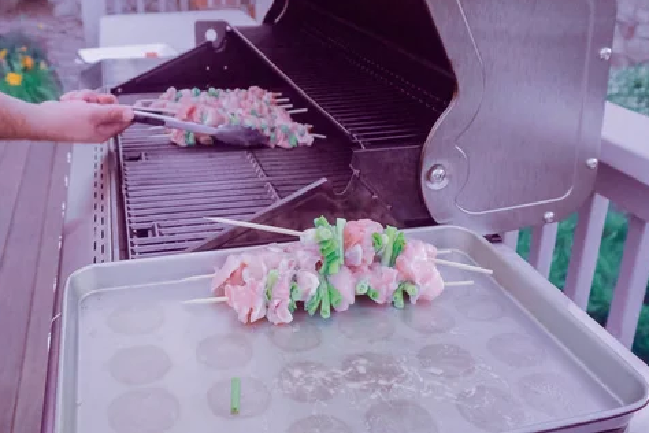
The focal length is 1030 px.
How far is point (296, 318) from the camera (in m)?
0.84
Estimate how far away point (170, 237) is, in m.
0.94
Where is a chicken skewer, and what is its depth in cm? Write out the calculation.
Pixel: (329, 271)
Opposite edges: (186, 302), (471, 282)
Span in pixels = √((471 - 186)² + (302 - 282)²) = 286 px
Real span ≈ 23.4 cm
Depth = focal length × real span / span in pixels = 1030 × 23.4 / 286 = 84.3 cm
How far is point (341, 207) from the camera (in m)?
0.91
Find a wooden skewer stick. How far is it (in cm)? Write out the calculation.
Pixel: (225, 300)
Opposite edges: (181, 303), (474, 281)
Span in pixels = √((474 - 181)² + (303 - 281)²) = 294 px
Real span ≈ 24.7 cm
Depth = focal length × real span / span in pixels = 1030 × 24.7 / 294 = 86.5 cm
